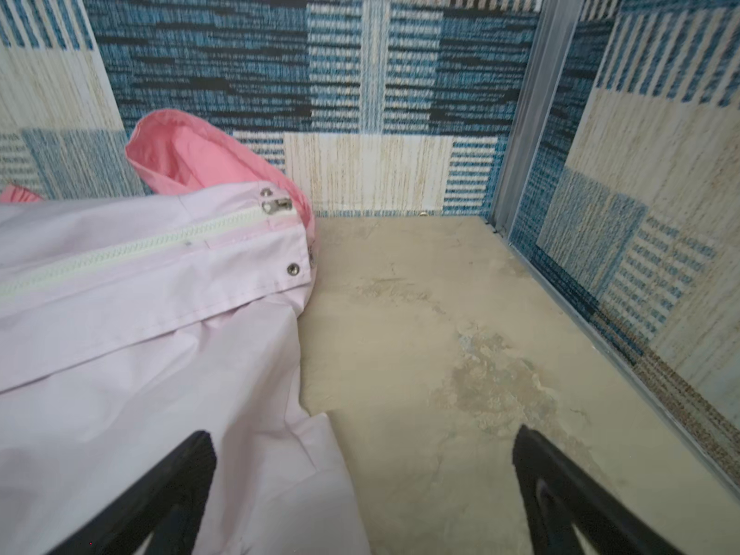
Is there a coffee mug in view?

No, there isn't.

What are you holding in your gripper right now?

The gripper looks open and doesn't appear to be holding anything.

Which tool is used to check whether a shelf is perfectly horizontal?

A spirit level

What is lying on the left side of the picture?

It is a pale pink garment or piece of fabric, probably a jacket.

How far off is the silver snap at (293, 268) from pixel (355, 275)?

around 10.1 centimeters

